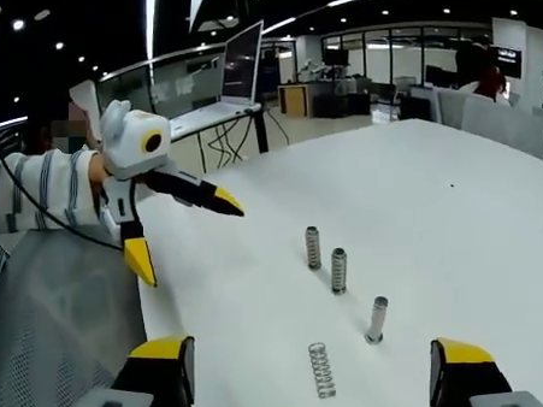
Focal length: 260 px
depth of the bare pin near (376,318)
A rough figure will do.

0.18 meters

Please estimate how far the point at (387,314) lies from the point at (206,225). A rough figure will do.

0.33 meters

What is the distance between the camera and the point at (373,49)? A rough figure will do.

4.96 meters

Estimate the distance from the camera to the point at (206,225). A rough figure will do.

0.45 meters

